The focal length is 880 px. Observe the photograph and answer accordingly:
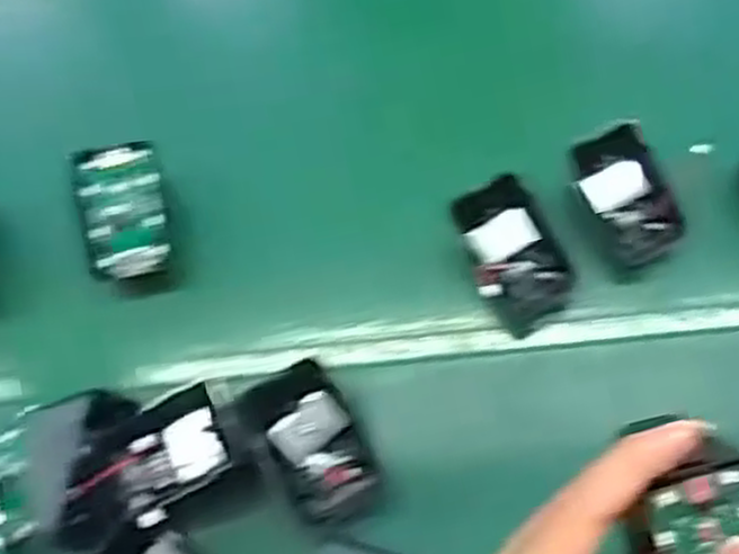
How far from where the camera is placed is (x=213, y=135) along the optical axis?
1076mm

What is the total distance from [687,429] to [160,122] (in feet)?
2.899

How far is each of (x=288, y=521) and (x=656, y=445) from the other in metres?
0.196

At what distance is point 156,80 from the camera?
1.041 metres

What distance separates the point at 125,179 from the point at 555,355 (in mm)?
239

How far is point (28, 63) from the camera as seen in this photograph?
96.7 centimetres

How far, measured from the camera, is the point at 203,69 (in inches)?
41.64

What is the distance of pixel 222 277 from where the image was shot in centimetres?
109.4

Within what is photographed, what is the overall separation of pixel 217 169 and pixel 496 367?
2.308 ft

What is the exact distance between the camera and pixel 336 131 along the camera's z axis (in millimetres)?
1103

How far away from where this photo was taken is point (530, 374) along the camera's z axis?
17.57 inches

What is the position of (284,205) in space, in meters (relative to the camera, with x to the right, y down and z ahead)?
(-0.098, -0.090, 1.111)

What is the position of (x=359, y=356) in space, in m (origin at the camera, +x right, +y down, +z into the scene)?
(-0.002, 0.039, 0.450)

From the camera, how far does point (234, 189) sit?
3.573 feet

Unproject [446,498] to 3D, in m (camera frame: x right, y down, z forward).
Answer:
(0.040, 0.109, 0.439)

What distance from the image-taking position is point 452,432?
44.3cm

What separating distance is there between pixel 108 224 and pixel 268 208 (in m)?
0.638

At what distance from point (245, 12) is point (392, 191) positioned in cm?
27.2
